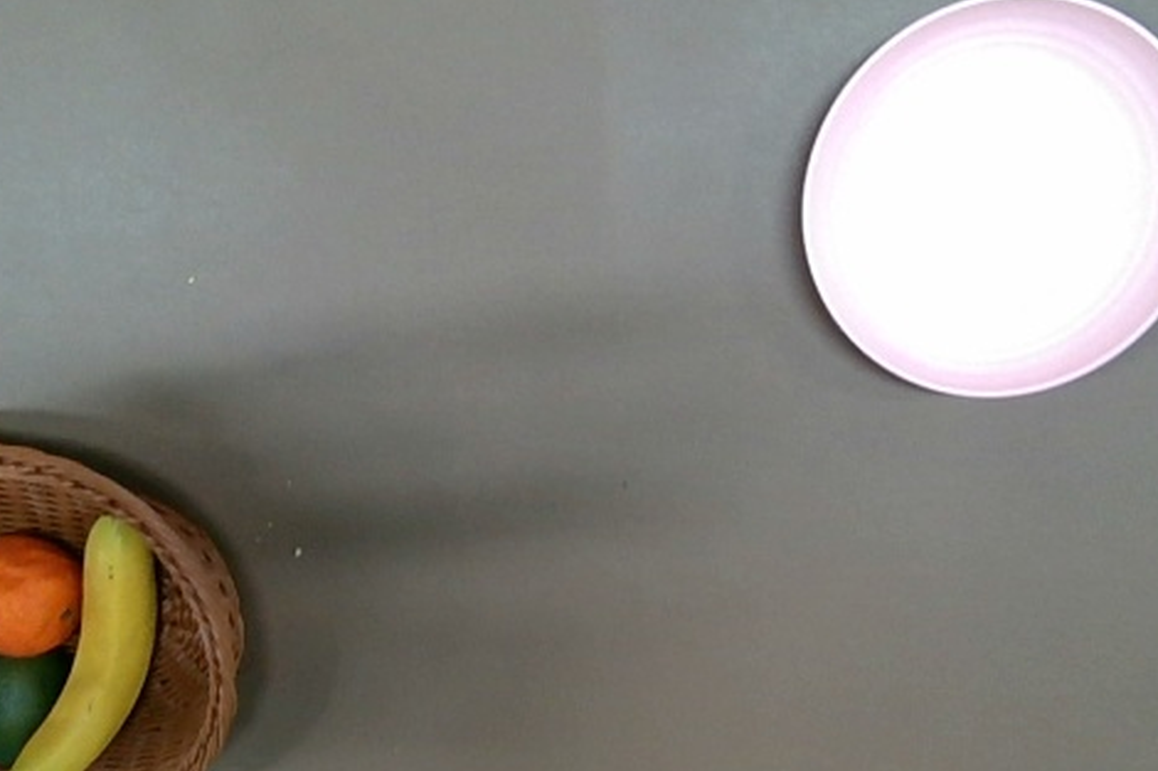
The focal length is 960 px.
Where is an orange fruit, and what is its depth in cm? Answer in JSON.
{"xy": [16, 585], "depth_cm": 56.0}
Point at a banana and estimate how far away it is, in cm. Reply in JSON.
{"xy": [114, 651], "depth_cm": 58.4}
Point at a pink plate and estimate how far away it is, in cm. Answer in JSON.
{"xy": [1006, 200], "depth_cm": 49.1}
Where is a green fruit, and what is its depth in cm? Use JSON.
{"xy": [6, 695], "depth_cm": 58.3}
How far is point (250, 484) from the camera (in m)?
0.601
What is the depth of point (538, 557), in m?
0.587
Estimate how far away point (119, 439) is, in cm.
60.6
